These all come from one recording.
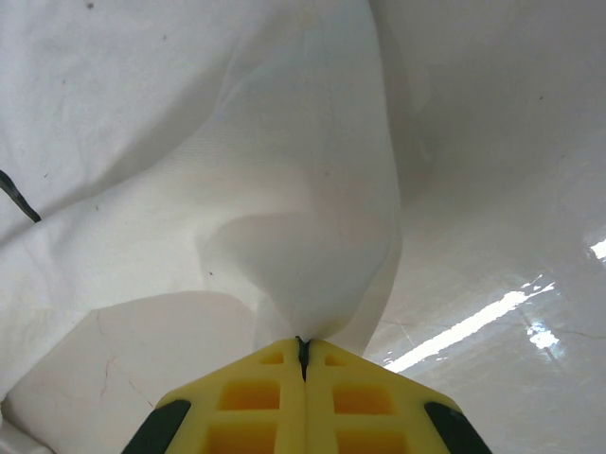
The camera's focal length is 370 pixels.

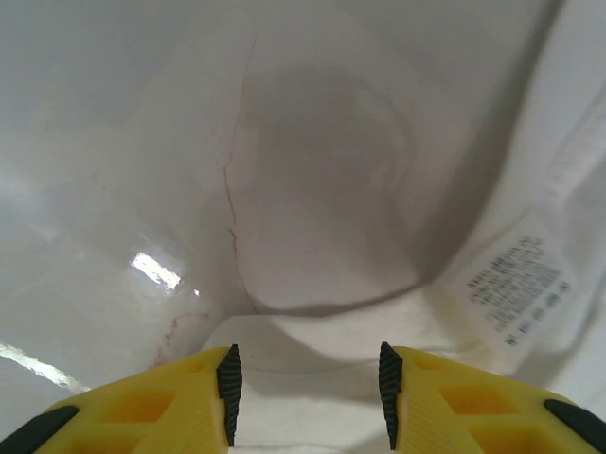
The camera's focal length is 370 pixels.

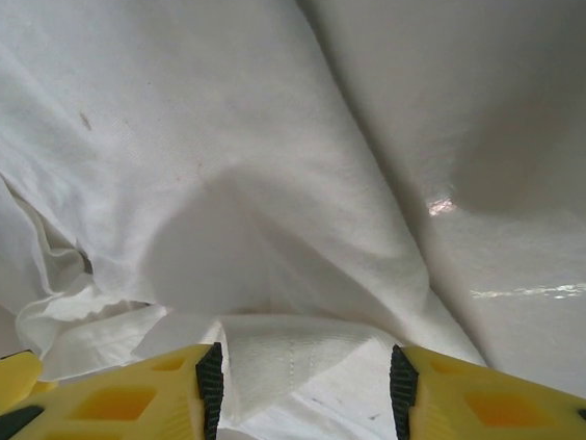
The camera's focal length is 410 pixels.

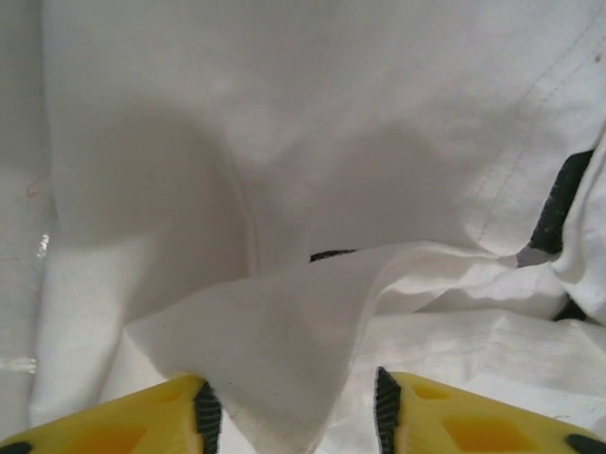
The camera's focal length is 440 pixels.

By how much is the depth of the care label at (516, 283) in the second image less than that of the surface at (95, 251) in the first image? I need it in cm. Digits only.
6.4
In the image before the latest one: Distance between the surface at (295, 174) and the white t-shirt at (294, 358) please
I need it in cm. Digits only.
7.4
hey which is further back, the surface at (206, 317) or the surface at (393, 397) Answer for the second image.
surface at (206, 317)
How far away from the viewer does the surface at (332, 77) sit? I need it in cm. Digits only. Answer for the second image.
9.5
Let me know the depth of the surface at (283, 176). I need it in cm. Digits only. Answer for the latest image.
11.8
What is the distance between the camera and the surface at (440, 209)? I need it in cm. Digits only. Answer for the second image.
10.5
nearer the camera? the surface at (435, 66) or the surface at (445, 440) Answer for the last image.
surface at (445, 440)
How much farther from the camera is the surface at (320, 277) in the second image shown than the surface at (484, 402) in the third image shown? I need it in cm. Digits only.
4.0
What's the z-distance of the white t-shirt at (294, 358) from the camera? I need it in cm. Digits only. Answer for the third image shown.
14.6
